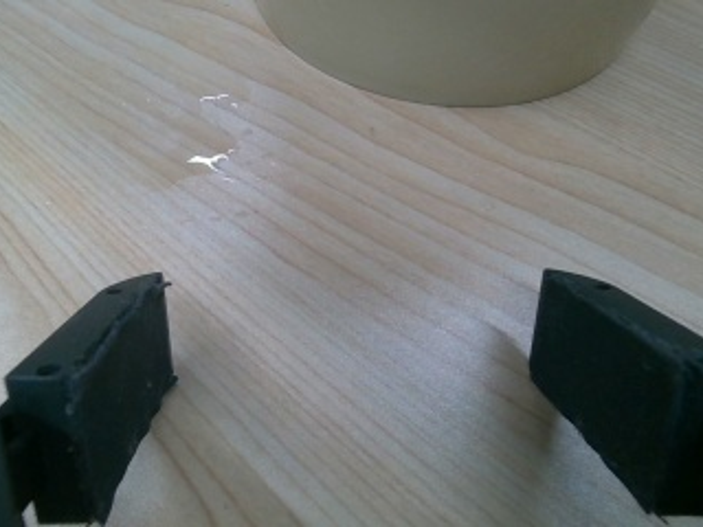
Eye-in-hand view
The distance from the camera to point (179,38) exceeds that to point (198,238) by 4cm.
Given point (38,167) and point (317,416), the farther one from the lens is point (38,167).
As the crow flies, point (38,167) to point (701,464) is 15cm.
